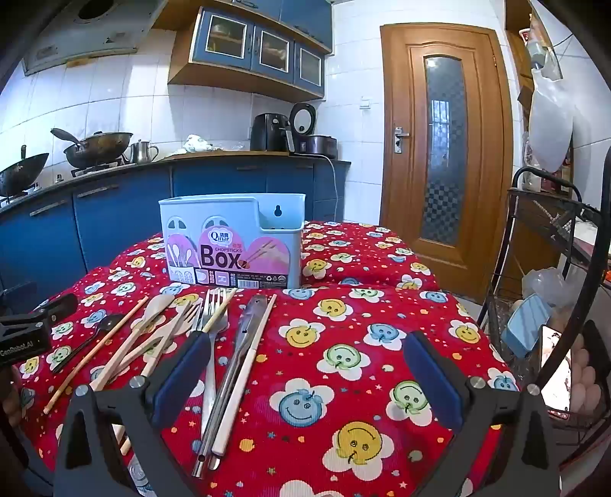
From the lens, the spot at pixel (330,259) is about 354 mm away.
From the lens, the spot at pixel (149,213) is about 666 mm away.
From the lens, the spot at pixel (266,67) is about 996 mm away.
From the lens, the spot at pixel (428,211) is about 1316 mm away.
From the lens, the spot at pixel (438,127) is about 1082 mm away.
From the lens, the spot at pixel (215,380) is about 142 mm away.
